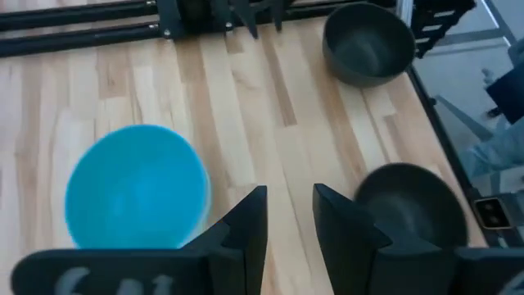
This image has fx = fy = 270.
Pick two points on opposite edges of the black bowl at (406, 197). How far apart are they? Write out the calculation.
Actual span ≈ 13.5 cm
Edge pixels: (365, 178), (466, 223)
Apparent span = √((466 − 365)² + (223 − 178)²) = 111 px
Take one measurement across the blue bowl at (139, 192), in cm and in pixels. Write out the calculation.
Actual span ≈ 15.0 cm
Edge pixels: (67, 186), (210, 186)
Apparent span = 210 − 67 = 143 px
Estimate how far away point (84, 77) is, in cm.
43.7
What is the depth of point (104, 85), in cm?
43.5
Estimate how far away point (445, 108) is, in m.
1.445
